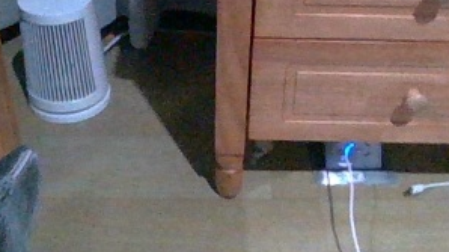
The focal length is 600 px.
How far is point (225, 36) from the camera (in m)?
0.650
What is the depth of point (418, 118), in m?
0.707
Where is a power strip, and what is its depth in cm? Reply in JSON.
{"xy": [350, 169], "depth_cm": 82.1}
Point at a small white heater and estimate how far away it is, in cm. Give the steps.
Location: (61, 52)
Opposite edges: (24, 58), (101, 45)
Span in the image = √((101 - 24)² + (58 - 45)²) = 78 px
Real span ≈ 12.3 cm
Depth = focal length · real span / span in the image = 600 · 12.3 / 78 = 94.6 cm
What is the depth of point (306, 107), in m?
0.701
